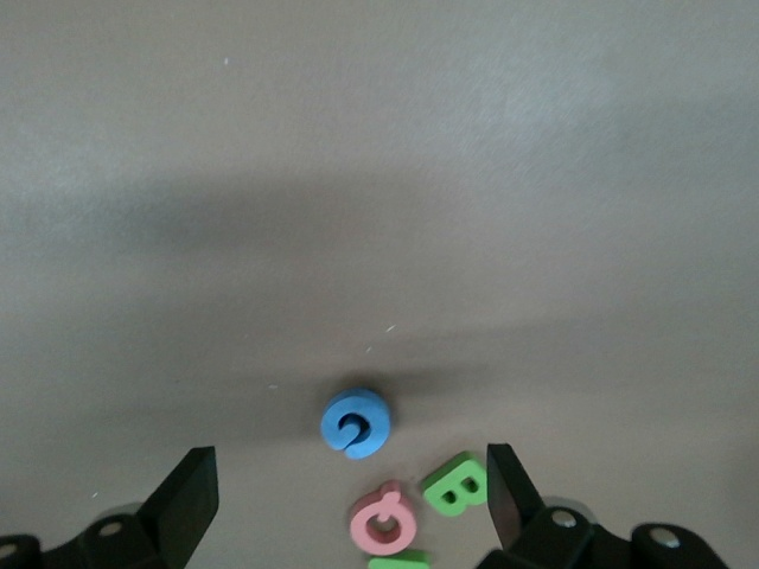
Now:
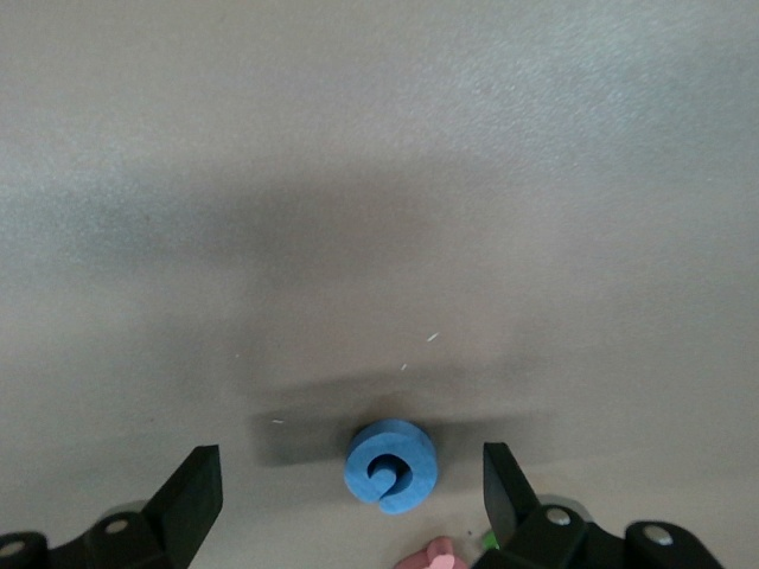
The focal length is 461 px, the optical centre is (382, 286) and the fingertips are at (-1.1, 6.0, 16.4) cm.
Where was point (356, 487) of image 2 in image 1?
[329, 437]
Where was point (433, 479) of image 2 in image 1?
[386, 433]
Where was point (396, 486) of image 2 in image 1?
[359, 437]
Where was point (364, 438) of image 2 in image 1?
[336, 400]
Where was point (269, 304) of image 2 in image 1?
[268, 294]
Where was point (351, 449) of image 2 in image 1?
[327, 407]
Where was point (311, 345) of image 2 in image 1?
[299, 328]
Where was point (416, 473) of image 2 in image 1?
[374, 428]
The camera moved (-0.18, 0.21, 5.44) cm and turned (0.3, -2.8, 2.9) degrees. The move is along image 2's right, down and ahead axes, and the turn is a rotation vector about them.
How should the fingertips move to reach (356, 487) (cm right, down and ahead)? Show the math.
Same point in image 1: (329, 437)
Lens distortion: small
With the camera's turn undone = (329, 437) rotated by (-0.3, 2.8, -2.9) degrees = (359, 441)
Parallax in y = 441 − 487 = -46 px
Pixels from centre = 441 − 286 = 155 px
Depth = (focal length × move down − pixels from centre × move ahead) ÷ parallax = (461 × 0.21 − 155 × 5.44) ÷ (-46) = (96.81 − 843.2) ÷ (-46) = -746.39 ÷ (-46) = 16.2 cm
Right of the camera = (x − centre x) × depth ÷ focal length = (356 − 382) × 16.2 ÷ 461 = -0.9 cm
Down from the camera = (y − centre y) × depth ÷ focal length = (487 − 286) × 16.2 ÷ 461 = 7.1 cm
From the fingertips = (right, down, depth) − fingertips = (-0.9, 7.1, 16.2) − (-1.1, 6.0, 16.4) = (0.2, 1.1, -0.2) cm
If I closed now, would that point be between the fingertips? maybe
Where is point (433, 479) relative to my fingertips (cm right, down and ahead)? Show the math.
Same point in image 1: (386, 433)
Lens distortion: small
With the camera's turn undone = (386, 433) rotated by (-0.3, 2.8, -2.9) degrees = (416, 435)
Parallax in y = 435 − 479 = -44 px
Pixels from centre = 435 − 286 = 149 px
Depth = (focal length × move down − pixels from centre × move ahead) ÷ parallax = (461 × 0.21 − 149 × 5.44) ÷ (-44) = (96.81 − 810.56) ÷ (-44) = -713.75 ÷ (-44) = 16.2 cm
Right of the camera = (x − centre x) × depth ÷ focal length = (433 − 382) × 16.2 ÷ 461 = 1.8 cm
Down from the camera = (y − centre y) × depth ÷ focal length = (479 − 286) × 16.2 ÷ 461 = 6.8 cm
From the fingertips = (right, down, depth) − fingertips = (1.8, 6.8, 16.2) − (-1.1, 6.0, 16.4) = (2.9, 0.8, -0.2) cm
If I closed now, would that point be between the fingertips? maybe
